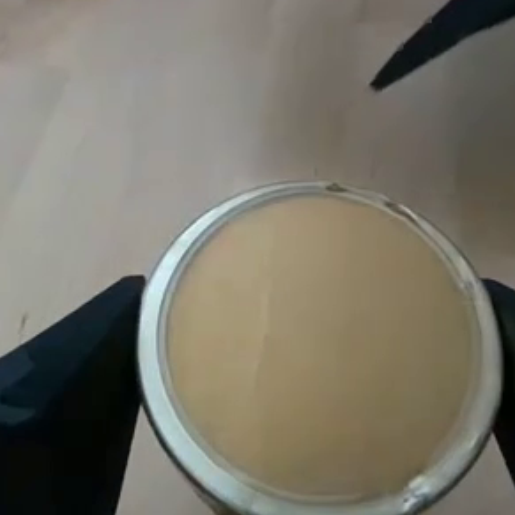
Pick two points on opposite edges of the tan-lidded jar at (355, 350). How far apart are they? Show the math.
Physical size: about 5.5 cm
Edges: (138, 350), (499, 350)
Size in pixels = 499 - 138 = 361 px
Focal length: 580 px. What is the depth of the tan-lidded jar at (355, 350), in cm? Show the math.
Distance from the camera = focal length * physical size / size in pixels = 580 * 5.5 / 361 = 8.8 cm
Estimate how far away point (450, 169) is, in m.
0.251
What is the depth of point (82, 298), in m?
0.222
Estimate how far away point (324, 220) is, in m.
0.102
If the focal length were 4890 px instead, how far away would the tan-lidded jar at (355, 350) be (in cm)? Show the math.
Distance from the camera = focal length * physical size / size in pixels = 4890 * 5.5 / 361 = 74.5 cm
